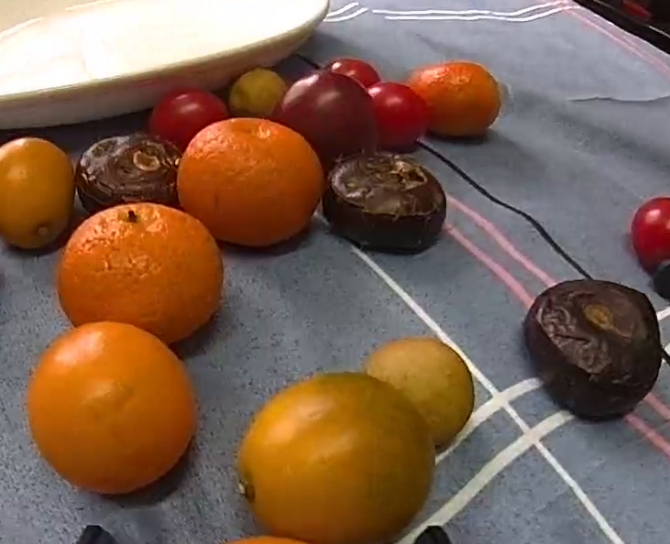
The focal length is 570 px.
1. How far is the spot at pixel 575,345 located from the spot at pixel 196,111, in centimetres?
16 cm
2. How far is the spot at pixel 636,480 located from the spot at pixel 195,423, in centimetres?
12 cm
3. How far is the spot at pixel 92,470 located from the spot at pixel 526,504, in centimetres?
10 cm
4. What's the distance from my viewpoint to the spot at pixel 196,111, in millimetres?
210 mm
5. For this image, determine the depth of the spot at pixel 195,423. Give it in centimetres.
13 cm
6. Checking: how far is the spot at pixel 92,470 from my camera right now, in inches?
4 in
